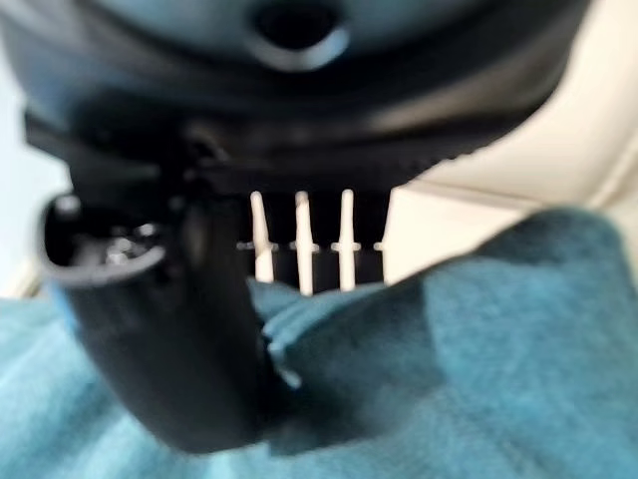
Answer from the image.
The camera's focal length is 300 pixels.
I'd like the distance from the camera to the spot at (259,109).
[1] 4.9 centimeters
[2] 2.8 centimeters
[1]
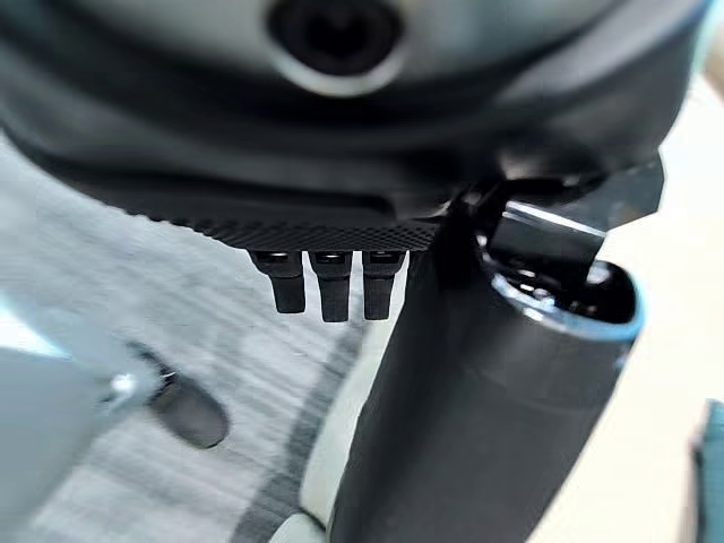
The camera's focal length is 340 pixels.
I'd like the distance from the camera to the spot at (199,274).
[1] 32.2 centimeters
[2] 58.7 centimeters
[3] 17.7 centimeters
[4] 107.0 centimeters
[2]
